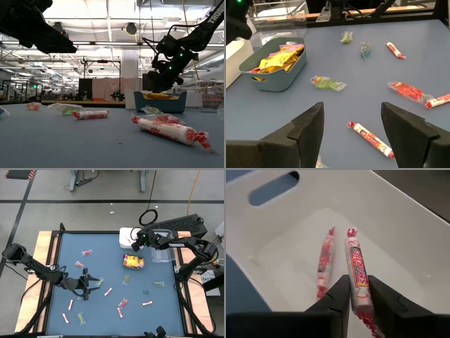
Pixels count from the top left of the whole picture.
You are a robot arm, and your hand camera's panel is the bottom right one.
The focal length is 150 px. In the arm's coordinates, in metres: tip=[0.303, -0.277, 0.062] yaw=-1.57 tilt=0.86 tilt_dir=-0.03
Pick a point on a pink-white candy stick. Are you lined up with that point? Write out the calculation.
Pink-white candy stick: at (358, 279)
Going straight down, the gripper lands at: (360, 280)
Offset right in the image: about -0.003 m
Offset up in the image: about -0.004 m
Image right, in the arm's axes = (cos(yaw), sin(yaw)) = (cos(-1.57), sin(-1.57)) = (0.001, -1.000)
Image up, in the arm's axes = (-sin(yaw), cos(yaw)) = (1.000, 0.001)
Move = offset right * image right + offset up * image up = -0.003 * (0.001, -1.000) + (-0.004) * (1.000, 0.001) = (-0.004, 0.003) m
Goal = tip + move = (0.303, -0.277) + (-0.004, 0.003) = (0.299, -0.274) m
Distance to move = sqrt((-0.004)^2 + 0.003^2) = 0.005 m
Lined up (within 0.02 m)? 0.005 < 0.02, so yes
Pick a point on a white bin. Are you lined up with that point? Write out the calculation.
White bin: at (419, 245)
Going straight down, the gripper lands at: (360, 280)
Offset right in the image: about 0.061 m
Offset up in the image: about 0.042 m
Image right, in the arm's axes = (cos(yaw), sin(yaw)) = (cos(-1.57), sin(-1.57)) = (0.001, -1.000)
Image up, in the arm's axes = (-sin(yaw), cos(yaw)) = (1.000, 0.001)
Move = offset right * image right + offset up * image up = 0.061 * (0.001, -1.000) + 0.042 * (1.000, 0.001) = (0.042, -0.061) m
Goal = tip + move = (0.303, -0.277) + (0.042, -0.061) = (0.345, -0.338) m
Distance to move = sqrt(0.042^2 + (-0.061)^2) = 0.074 m
Lined up (within 0.02 m)? 0.074 >= 0.02, so no
